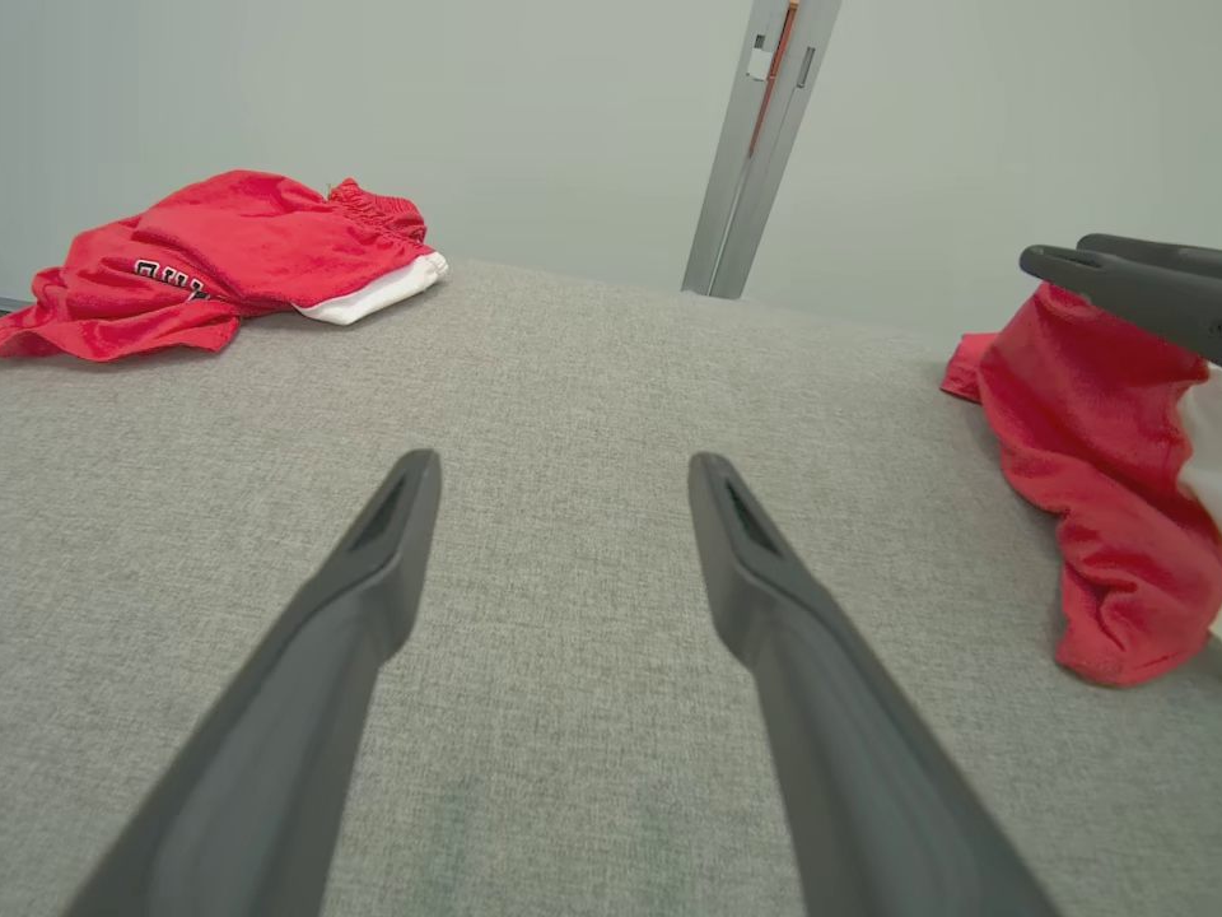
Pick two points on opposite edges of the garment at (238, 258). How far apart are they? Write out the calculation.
Physical size ≈ 23.4 cm
Opposite edges: (36, 300), (421, 220)
Size in the image = √((421 − 36)² + (300 − 220)²) = 393 px
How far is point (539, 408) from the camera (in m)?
0.28
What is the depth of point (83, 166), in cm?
72.5
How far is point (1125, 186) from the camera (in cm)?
60.7
